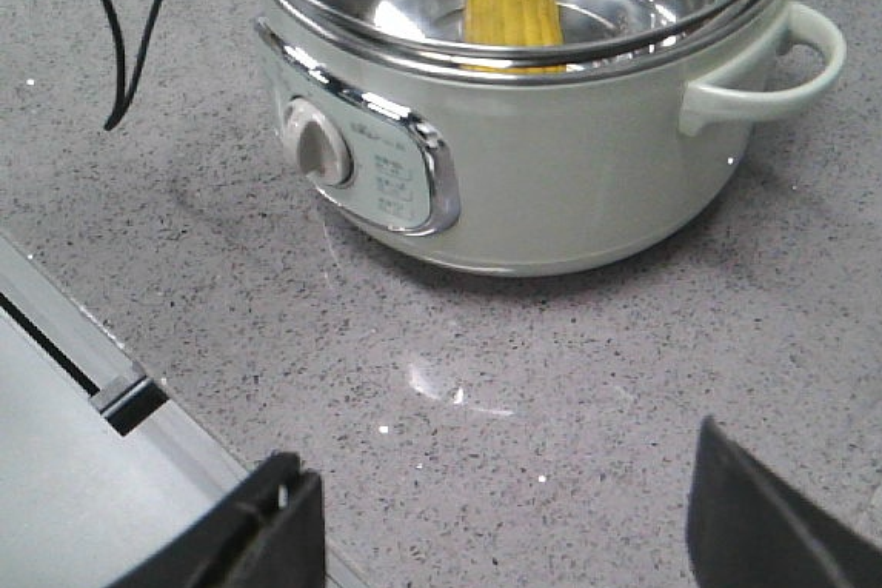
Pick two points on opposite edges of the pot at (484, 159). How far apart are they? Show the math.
Real size ≈ 21.6 cm
Edges: (276, 109), (802, 109)
Apparent size = 802 - 276 = 526 px
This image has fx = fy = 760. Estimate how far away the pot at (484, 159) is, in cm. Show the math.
Depth = focal length · real size / apparent size = 760 · 21.6 / 526 = 31.2 cm
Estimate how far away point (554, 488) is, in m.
0.320
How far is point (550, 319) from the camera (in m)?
0.370
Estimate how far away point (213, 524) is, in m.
0.090
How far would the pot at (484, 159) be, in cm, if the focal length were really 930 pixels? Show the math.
Depth = focal length · real size / apparent size = 930 · 21.6 / 526 = 38.2 cm
